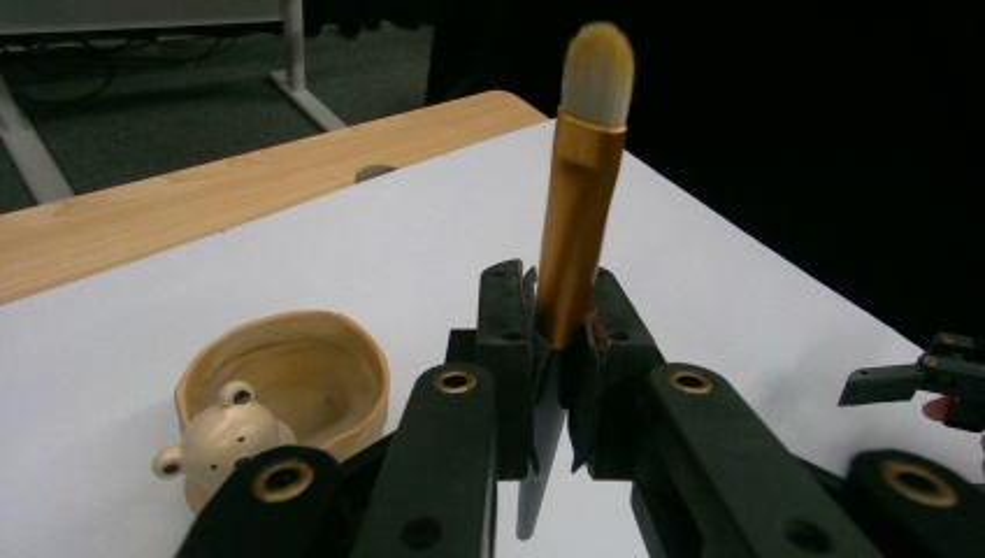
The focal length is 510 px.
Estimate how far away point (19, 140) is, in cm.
123.8
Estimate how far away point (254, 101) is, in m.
1.64
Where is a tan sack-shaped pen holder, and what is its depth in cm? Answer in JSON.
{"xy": [284, 382], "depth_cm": 23.9}
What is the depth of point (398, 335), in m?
0.32
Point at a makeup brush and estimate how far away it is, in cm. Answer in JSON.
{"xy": [595, 84], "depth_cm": 6.6}
